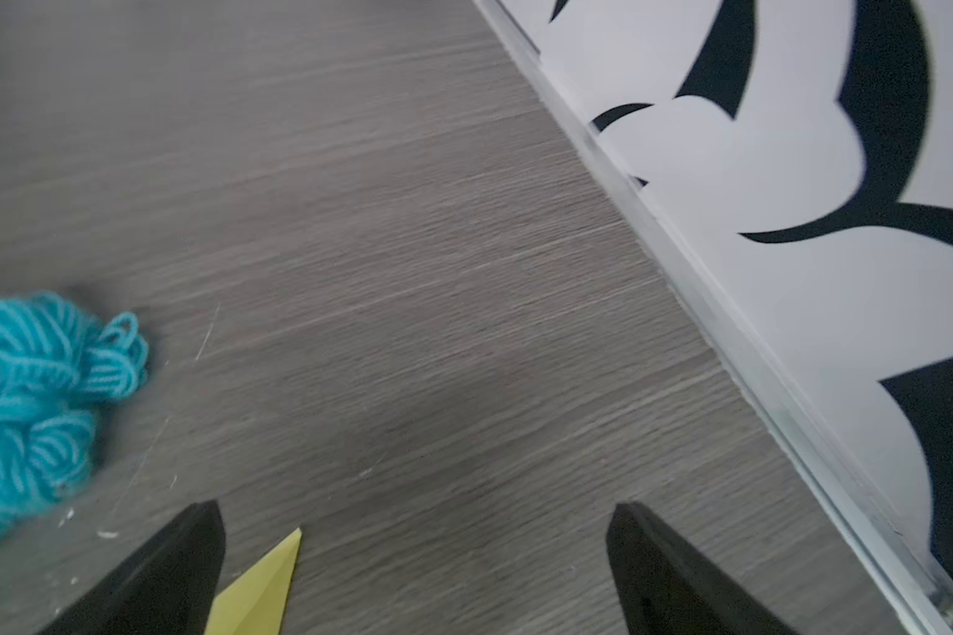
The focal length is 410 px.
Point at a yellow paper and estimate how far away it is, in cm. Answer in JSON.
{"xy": [250, 605], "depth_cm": 15.5}
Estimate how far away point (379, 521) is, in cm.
17.2
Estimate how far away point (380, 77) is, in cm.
31.8
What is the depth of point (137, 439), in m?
0.181
